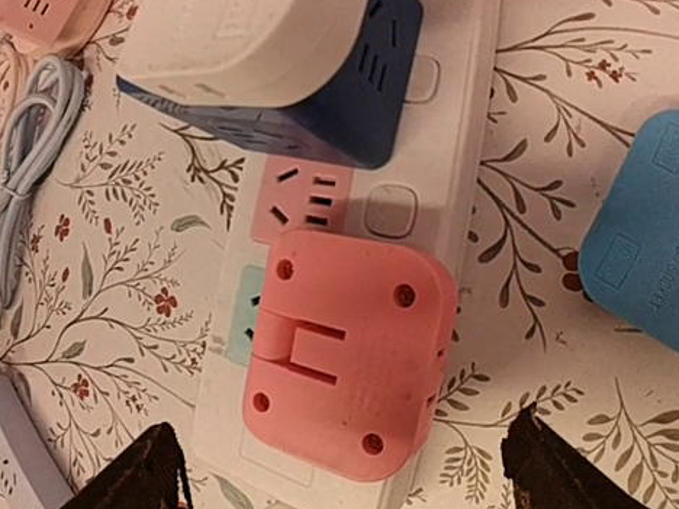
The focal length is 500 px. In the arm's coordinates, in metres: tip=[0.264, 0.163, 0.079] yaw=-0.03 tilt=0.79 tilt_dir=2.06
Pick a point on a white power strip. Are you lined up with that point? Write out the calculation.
White power strip: pixel (414, 200)
Spot straight below the gripper: (388, 424)
Error right in the picture: about 0.004 m
Error up in the picture: about 0.060 m
Picture right, in the arm's axes = (cos(yaw), sin(yaw)) = (cos(-0.03), sin(-0.03)) = (1.000, -0.030)
Picture up, in the arm's axes = (-sin(yaw), cos(yaw)) = (0.030, 1.000)
Move = error right * picture right + error up * picture up = 0.004 * (1.000, -0.030) + 0.060 * (0.030, 1.000) = (0.006, 0.060) m
Goal = tip + move = (0.264, 0.163) + (0.006, 0.060) = (0.270, 0.223) m
Distance to move = sqrt(0.006^2 + 0.060^2) = 0.060 m
Lined up (within 0.02 m)? 0.060 >= 0.02, so no
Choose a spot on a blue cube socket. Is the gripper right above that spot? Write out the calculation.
Blue cube socket: pixel (678, 247)
Spot straight below the gripper: (388, 424)
Error right in the picture: about 0.079 m
Error up in the picture: about 0.040 m
Picture right, in the arm's axes = (cos(yaw), sin(yaw)) = (cos(-0.03), sin(-0.03)) = (1.000, -0.030)
Picture up, in the arm's axes = (-sin(yaw), cos(yaw)) = (0.030, 1.000)
Move = error right * picture right + error up * picture up = 0.079 * (1.000, -0.030) + 0.040 * (0.030, 1.000) = (0.080, 0.038) m
Goal = tip + move = (0.264, 0.163) + (0.080, 0.038) = (0.344, 0.201) m
Distance to move = sqrt(0.080^2 + 0.038^2) = 0.089 m
Lined up (within 0.02 m)? 0.089 >= 0.02, so no
